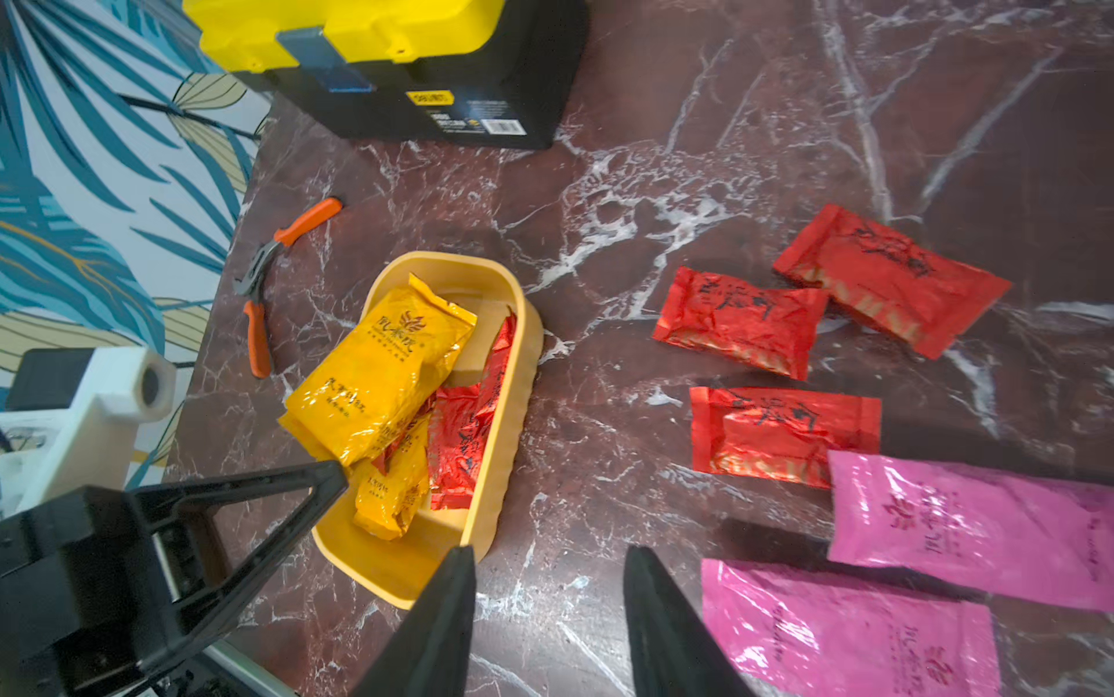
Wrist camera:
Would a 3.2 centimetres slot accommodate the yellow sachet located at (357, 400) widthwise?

no

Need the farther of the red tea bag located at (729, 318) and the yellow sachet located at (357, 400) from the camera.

the red tea bag

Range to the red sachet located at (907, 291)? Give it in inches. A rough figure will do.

approx. 9 inches

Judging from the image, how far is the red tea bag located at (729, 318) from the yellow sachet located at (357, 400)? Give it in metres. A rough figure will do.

approx. 0.23 metres

